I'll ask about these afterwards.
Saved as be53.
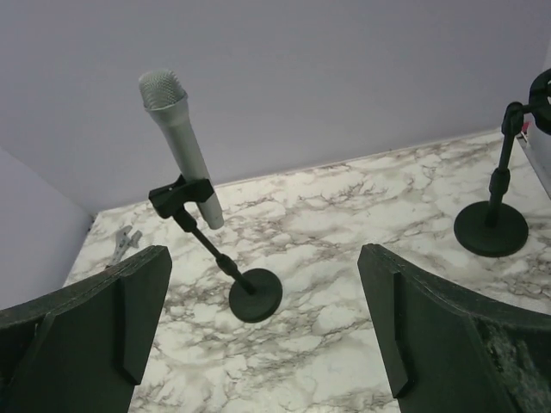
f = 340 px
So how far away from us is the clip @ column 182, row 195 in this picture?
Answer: Roughly 17.4 inches from the viewpoint.
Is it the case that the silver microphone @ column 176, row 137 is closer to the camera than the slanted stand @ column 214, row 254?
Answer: yep
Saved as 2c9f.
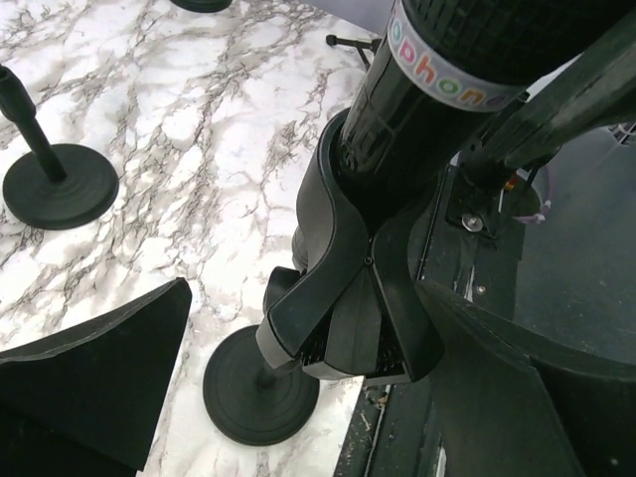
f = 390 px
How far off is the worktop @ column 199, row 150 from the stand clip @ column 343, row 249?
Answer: Looks like 16.7 inches.
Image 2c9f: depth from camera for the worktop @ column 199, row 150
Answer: About 19.6 inches.
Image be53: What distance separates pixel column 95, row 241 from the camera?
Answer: Pixel column 95, row 241 sits about 37.2 inches away.
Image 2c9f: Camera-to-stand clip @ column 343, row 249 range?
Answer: About 5.0 inches from the camera.
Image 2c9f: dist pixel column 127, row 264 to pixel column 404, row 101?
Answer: approx 15.3 inches
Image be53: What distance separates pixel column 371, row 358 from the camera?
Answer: Its depth is about 20.7 inches.
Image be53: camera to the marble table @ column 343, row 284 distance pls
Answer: About 24.3 inches.
